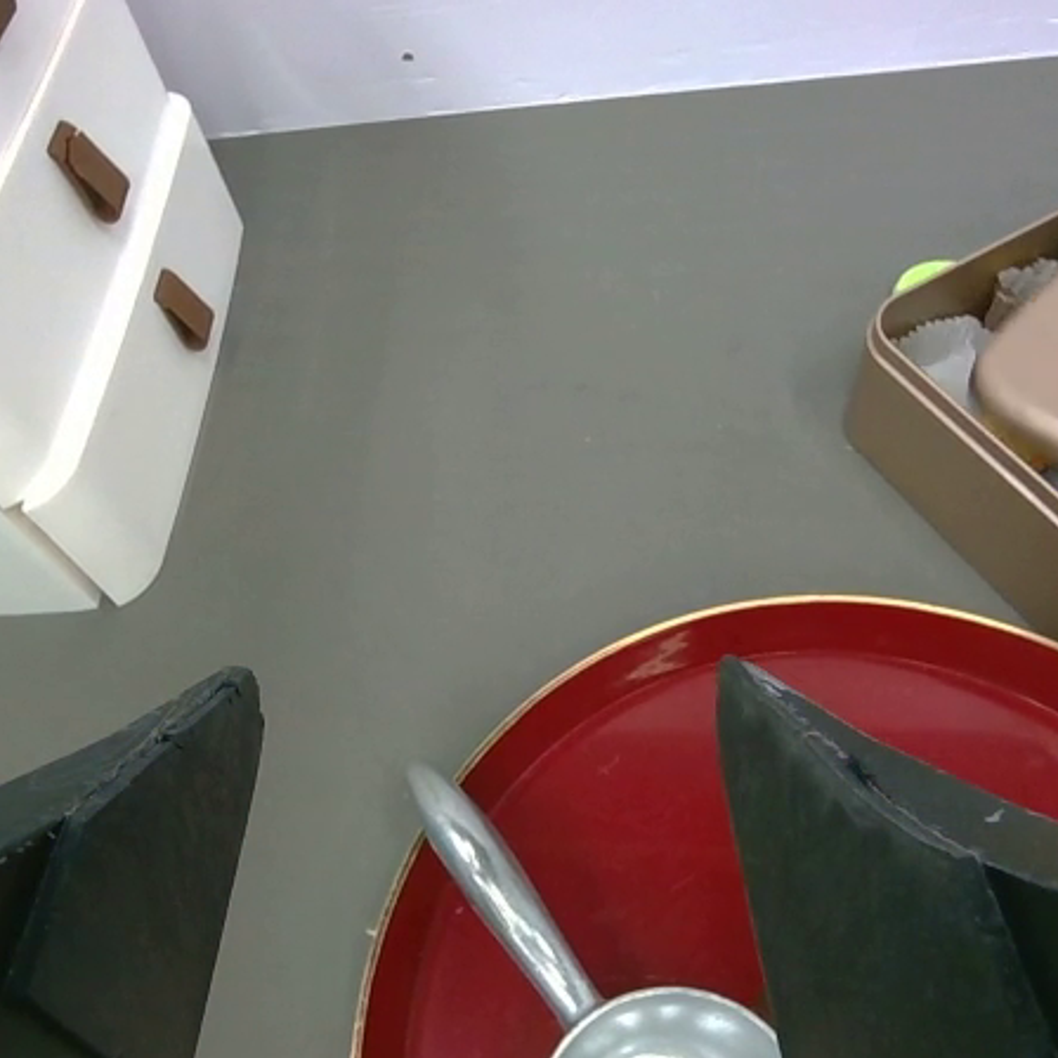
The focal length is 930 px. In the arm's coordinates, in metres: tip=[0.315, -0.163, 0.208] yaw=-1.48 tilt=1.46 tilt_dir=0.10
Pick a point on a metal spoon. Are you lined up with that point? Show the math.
Metal spoon: at (525, 922)
Spot straight below the gripper: (553, 914)
Offset right in the image ≈ -0.008 m
Offset up in the image ≈ -0.002 m
Image right, in the arm's axes = (cos(yaw), sin(yaw)) = (cos(-1.48), sin(-1.48)) = (0.091, -0.996)
Image up, in the arm's axes = (-sin(yaw), cos(yaw)) = (0.996, 0.091)
Move = offset right · image right + offset up · image up = -0.008 · (0.091, -0.996) + (-0.002) · (0.996, 0.091) = (-0.003, 0.008) m
New position = tip + move = (0.315, -0.163) + (-0.003, 0.008) = (0.312, -0.155) m
Distance to move = √((-0.003)² + 0.008²) = 0.009 m
Lined up (within 0.02 m)? 0.009 < 0.02, so yes
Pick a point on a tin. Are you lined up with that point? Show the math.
Tin: at (962, 473)
Spot straight below the gripper: (553, 914)
Offset right in the image ≈ 0.155 m
Offset up in the image ≈ 0.149 m
Image right, in the arm's axes = (cos(yaw), sin(yaw)) = (cos(-1.48), sin(-1.48)) = (0.091, -0.996)
Image up, in the arm's axes = (-sin(yaw), cos(yaw)) = (0.996, 0.091)
Move = offset right · image right + offset up · image up = 0.155 · (0.091, -0.996) + 0.149 · (0.996, 0.091) = (0.163, -0.141) m
New position = tip + move = (0.315, -0.163) + (0.163, -0.141) = (0.478, -0.304) m
Distance to move = √(0.163² + (-0.141)²) = 0.216 m
Lined up (within 0.02 m)? 0.216 ≥ 0.02, so no
